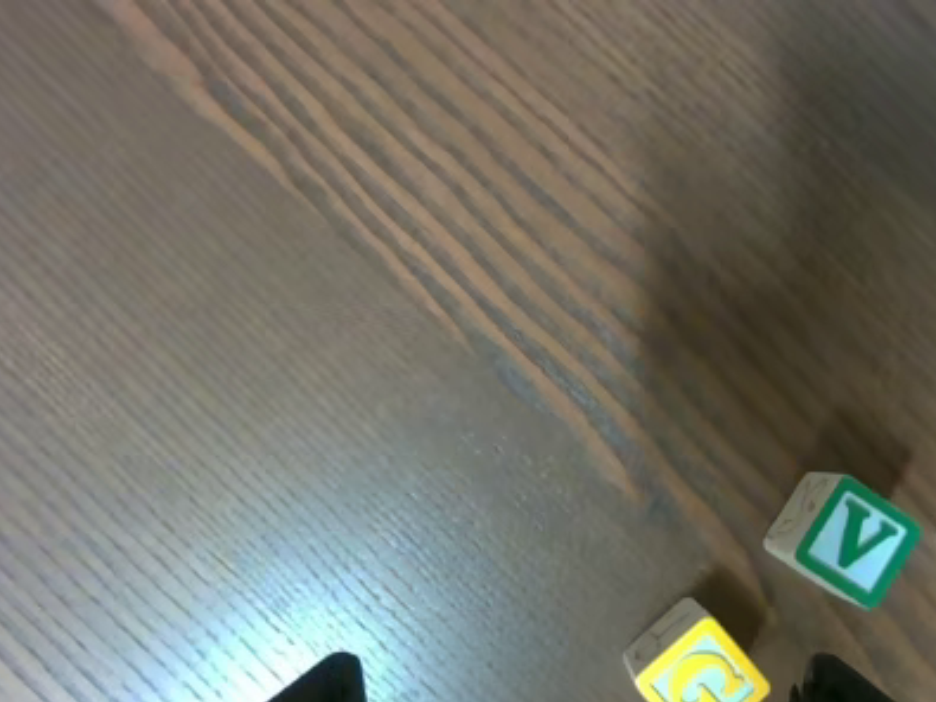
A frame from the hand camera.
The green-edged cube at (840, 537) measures 3.8 cm across.
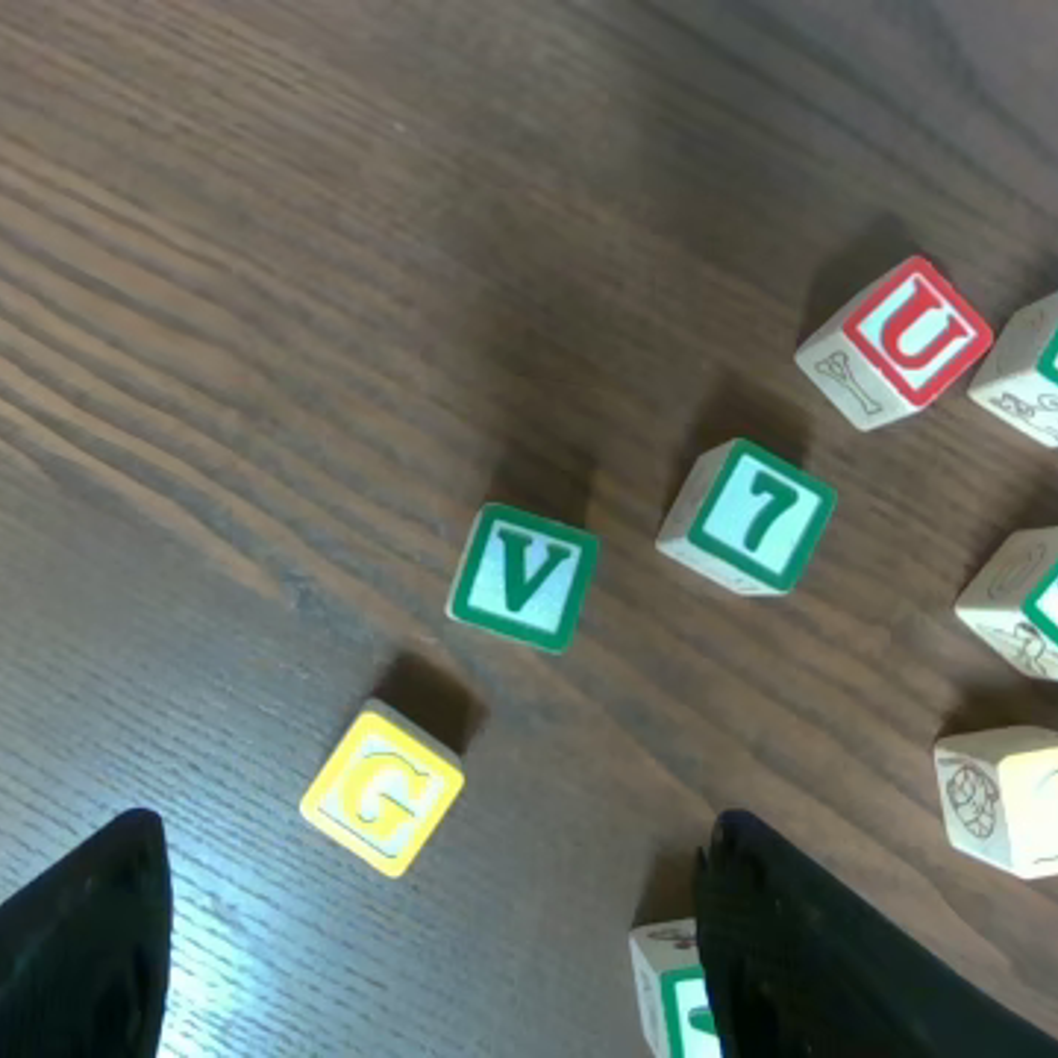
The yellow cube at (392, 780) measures 3.0 cm across.
